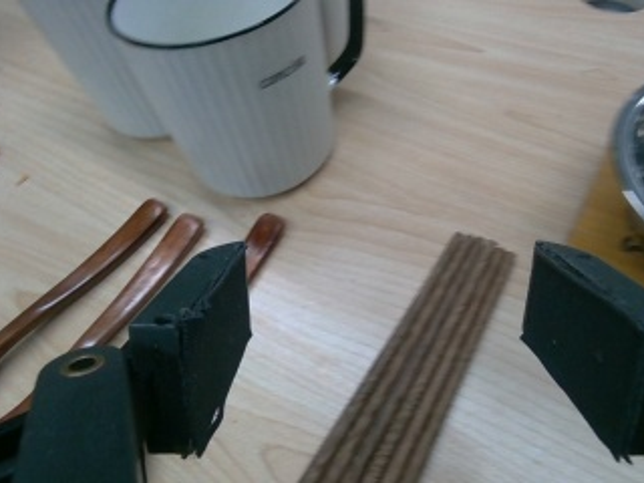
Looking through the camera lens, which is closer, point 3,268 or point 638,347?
point 638,347

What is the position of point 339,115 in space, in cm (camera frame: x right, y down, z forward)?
(1.1, -7.9, 27.3)

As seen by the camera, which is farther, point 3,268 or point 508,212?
point 3,268

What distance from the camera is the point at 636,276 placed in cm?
18.2

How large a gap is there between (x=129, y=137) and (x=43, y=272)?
0.330 feet

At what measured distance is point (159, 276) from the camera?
21.9cm

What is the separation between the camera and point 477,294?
0.19 m

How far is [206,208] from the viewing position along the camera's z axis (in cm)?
24.6

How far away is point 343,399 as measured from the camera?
0.581 feet

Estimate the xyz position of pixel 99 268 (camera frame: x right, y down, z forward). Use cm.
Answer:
(-11.1, 1.4, 22.5)

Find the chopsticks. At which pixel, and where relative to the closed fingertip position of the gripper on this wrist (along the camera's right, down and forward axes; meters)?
(417, 363), offset (0.023, 0.043, 0.065)

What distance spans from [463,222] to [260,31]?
0.13 m

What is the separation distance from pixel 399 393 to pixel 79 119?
278mm

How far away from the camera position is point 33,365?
0.21 meters

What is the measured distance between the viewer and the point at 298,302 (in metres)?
0.20

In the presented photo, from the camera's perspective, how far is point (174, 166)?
0.27m

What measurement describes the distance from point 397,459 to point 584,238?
0.13 metres

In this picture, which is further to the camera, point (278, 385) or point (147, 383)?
point (278, 385)
